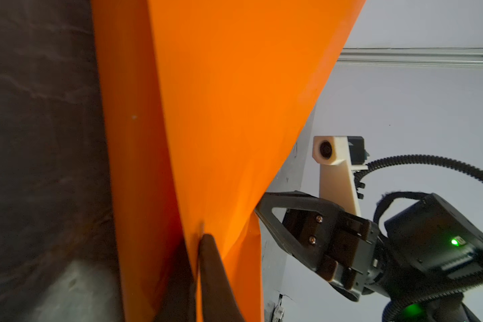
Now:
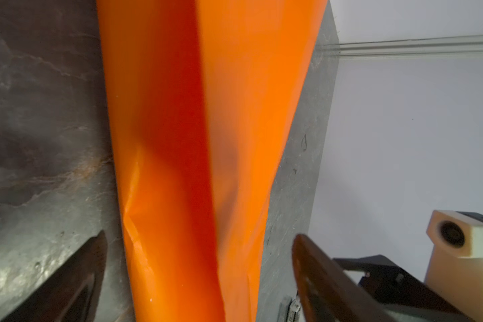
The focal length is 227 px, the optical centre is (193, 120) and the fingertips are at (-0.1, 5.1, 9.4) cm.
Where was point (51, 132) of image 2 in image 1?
[13, 197]
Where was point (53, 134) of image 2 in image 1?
[15, 200]
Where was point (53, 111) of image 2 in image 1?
[17, 160]
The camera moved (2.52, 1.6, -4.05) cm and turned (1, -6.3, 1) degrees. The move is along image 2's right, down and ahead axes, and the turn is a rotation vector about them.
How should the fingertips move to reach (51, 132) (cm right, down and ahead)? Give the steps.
In image 1: (13, 197)
Lens distortion: small
Without the rotation = (13, 197) rotated by (-1, 6.3, -1) degrees = (51, 198)
Parallax in y = 198 − 132 = 66 px
Pixels from centre = 198 − 120 = 78 px
Depth = (focal length × move down − pixels from centre × move ahead) / parallax = (227 × 1.6 − 78 × (-4.05)) / 66 = (363.2 − (-315.9)) / 66 = 679.1 / 66 = 10.3 cm
Right of the camera = (x − centre x) × depth / focal length = (51 − 193) × 10.3 / 227 = -6.4 cm
Down from the camera = (y − centre y) × depth / focal length = (132 − 120) × 10.3 / 227 = 0.5 cm
From the fingertips = (right, down, depth) − fingertips = (-6.4, 0.5, 10.3) − (-0.1, 5.1, 9.4) = (-6.3, -4.6, 0.9) cm
Between the fingers? no
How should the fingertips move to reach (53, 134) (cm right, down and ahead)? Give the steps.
In image 1: (15, 200)
Lens distortion: small
Without the rotation = (15, 200) rotated by (-1, 6.3, -1) degrees = (53, 201)
Parallax in y = 201 − 134 = 67 px
Pixels from centre = 201 − 120 = 81 px
Depth = (focal length × move down − pixels from centre × move ahead) / parallax = (227 × 1.6 − 81 × (-4.05)) / 67 = (363.2 − (-328.05)) / 67 = 691.25 / 67 = 10.3 cm
Right of the camera = (x − centre x) × depth / focal length = (53 − 193) × 10.3 / 227 = -6.4 cm
Down from the camera = (y − centre y) × depth / focal length = (134 − 120) × 10.3 / 227 = 0.6 cm
From the fingertips = (right, down, depth) − fingertips = (-6.4, 0.6, 10.3) − (-0.1, 5.1, 9.4) = (-6.3, -4.5, 0.9) cm
Between the fingers? no
